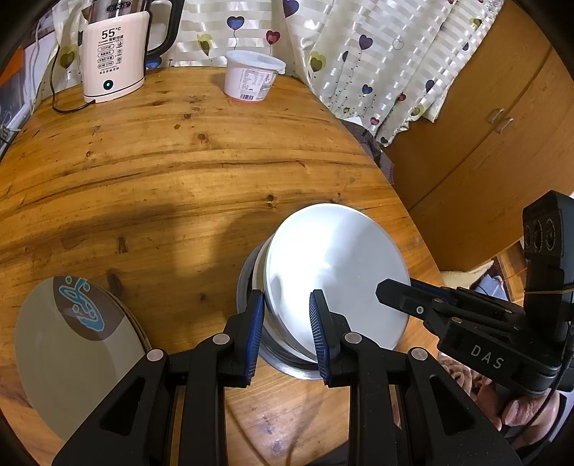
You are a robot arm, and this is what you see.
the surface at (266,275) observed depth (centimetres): 11.8
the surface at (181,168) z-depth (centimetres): 23.6
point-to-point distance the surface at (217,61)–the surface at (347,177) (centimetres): 48.7
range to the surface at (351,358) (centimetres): 7.1
